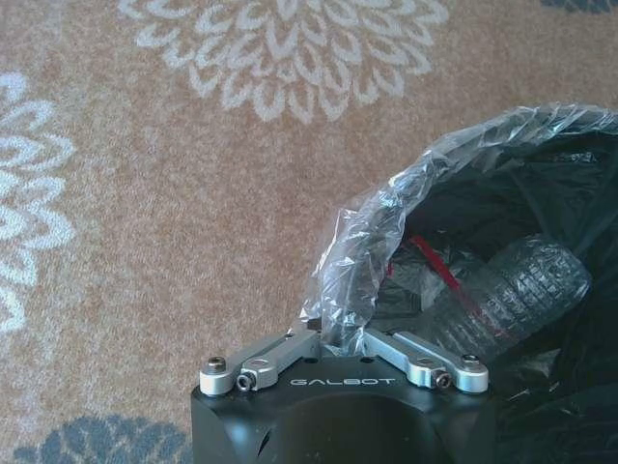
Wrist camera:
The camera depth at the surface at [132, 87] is 44.7cm.
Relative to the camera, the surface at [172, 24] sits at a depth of 47.2cm.
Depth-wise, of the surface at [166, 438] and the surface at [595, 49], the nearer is the surface at [166, 438].
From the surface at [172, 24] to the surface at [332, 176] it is 27.8cm.
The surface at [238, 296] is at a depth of 42.0cm.
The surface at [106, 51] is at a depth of 45.1cm.
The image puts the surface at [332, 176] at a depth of 46.7cm.
